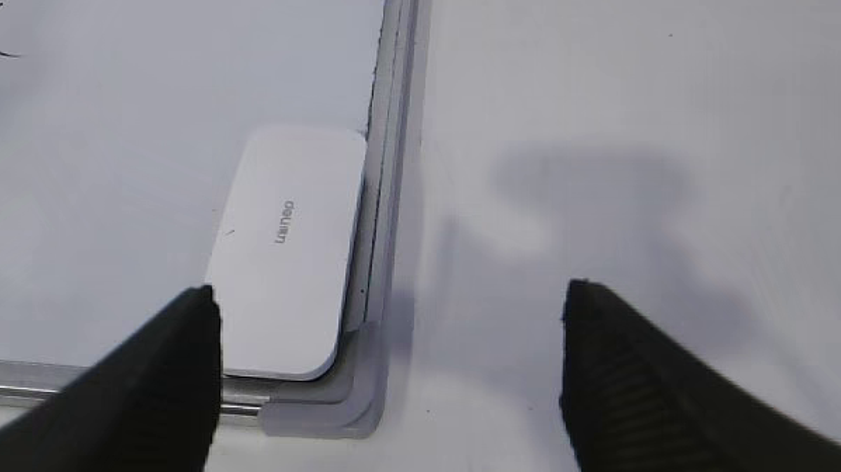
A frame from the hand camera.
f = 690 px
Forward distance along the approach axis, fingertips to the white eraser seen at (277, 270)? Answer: 15.6cm.
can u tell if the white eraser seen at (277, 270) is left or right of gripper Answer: Left.
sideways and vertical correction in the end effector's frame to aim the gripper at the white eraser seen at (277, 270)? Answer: Left 4.5cm, down 8.4cm.
